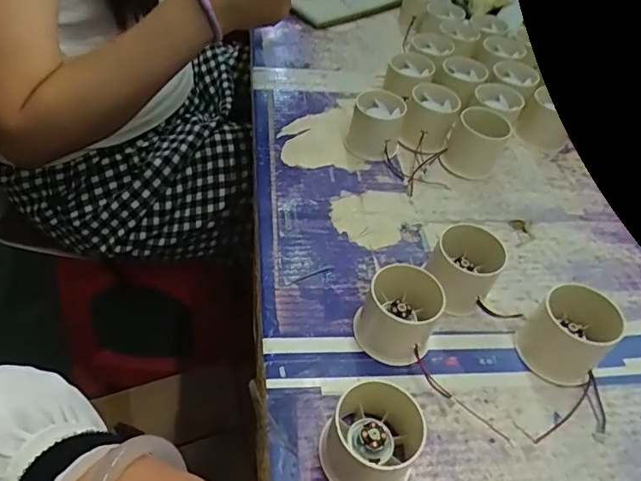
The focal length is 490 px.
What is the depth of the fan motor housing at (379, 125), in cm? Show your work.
Opposite edges: (384, 89), (367, 160)
True size ≈ 7.5 cm
Apparent size = √((384 − 367)² + (160 − 89)²) = 73 px
Distance = focal length × true size / apparent size = 490 × 7.5 / 73 = 50.3 cm
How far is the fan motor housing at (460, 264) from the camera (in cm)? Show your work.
Opposite edges: (496, 236), (446, 312)
True size ≈ 6.9 cm
Apparent size = √((496 − 446)² + (312 − 236)²) = 91 px
Distance = focal length × true size / apparent size = 490 × 6.9 / 91 = 37.2 cm
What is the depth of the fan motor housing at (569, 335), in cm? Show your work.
Opposite edges: (603, 294), (535, 374)
True size ≈ 7.4 cm
Apparent size = √((603 − 535)² + (374 − 294)²) = 105 px
Distance = focal length × true size / apparent size = 490 × 7.4 / 105 = 34.5 cm
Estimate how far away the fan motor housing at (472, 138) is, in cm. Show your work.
Opposite edges: (493, 110), (457, 176)
True size ≈ 7.5 cm
Apparent size = √((493 − 457)² + (176 − 110)²) = 75 px
Distance = focal length × true size / apparent size = 490 × 7.5 / 75 = 49.0 cm
